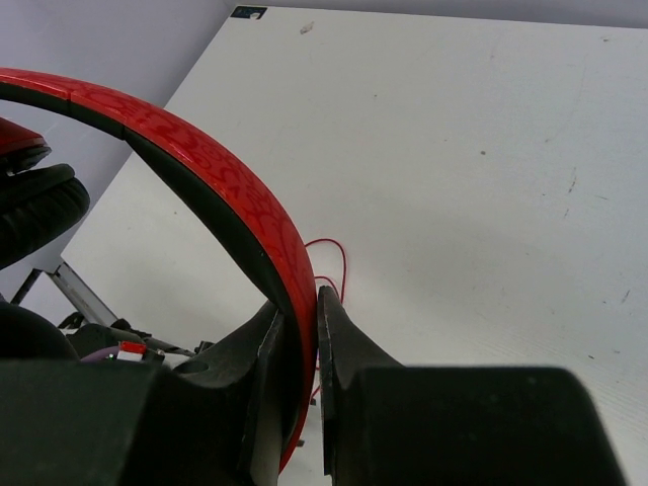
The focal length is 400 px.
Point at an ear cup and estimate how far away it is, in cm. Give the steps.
Position in the image: (44, 201)
Edges: (13, 176), (49, 240)
Apparent span = sqrt((49 - 13)^2 + (240 - 176)^2) = 73 px
Physical span ≈ 2.2 cm
Depth = focal length * physical span / apparent span = 400 * 2.2 / 73 = 12.1 cm
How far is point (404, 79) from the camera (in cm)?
61.6
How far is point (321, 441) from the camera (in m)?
0.457
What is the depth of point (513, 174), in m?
0.481
